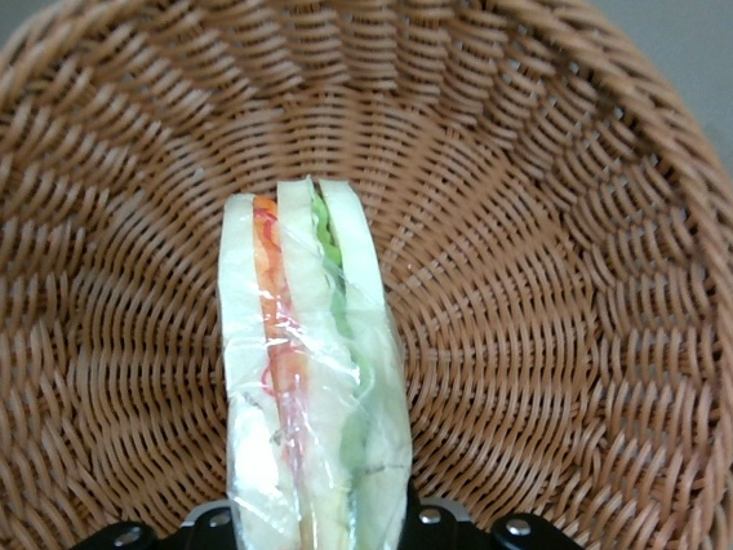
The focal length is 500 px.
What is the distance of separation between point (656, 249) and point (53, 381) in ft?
0.78

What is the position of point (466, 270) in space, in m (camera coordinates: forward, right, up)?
(0.203, 0.040, 0.002)

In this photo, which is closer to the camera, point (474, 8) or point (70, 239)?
point (474, 8)

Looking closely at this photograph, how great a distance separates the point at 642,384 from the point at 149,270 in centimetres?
19.8

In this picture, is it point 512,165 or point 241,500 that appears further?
point 512,165

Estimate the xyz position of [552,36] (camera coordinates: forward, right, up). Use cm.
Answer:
(16.1, 5.9, 7.5)

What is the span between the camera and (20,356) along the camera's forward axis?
191 millimetres

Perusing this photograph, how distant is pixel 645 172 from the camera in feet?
0.56

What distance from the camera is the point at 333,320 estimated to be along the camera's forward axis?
0.463ft

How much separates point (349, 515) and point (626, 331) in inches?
5.46

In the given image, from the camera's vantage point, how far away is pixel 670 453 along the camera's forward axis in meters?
0.18

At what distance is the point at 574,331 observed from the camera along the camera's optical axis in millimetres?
206

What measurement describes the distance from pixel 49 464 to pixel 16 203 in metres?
0.10

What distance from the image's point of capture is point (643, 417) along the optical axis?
0.613 feet

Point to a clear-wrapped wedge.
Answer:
(314, 395)

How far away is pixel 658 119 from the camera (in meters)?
0.16

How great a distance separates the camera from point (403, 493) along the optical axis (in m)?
0.12

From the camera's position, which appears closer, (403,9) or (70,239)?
(403,9)
